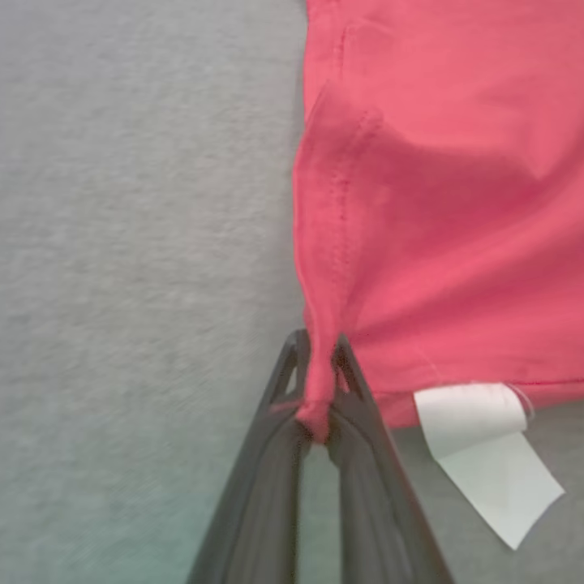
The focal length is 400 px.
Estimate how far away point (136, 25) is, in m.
0.19
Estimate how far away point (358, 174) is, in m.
0.13
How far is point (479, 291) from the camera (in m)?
0.14
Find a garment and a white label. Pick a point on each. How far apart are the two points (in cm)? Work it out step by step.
Garment: at (528, 244), depth ≈ 13.9 cm
White label: at (487, 454), depth ≈ 12.7 cm
Difference across the image ≈ 7.2 cm
Depth difference = 13.9 - 12.7 = 1.2 cm
Straight-line distance = √(difference across the image² + depth difference²) = √(7.2² + 1.2²) = 7.3 cm
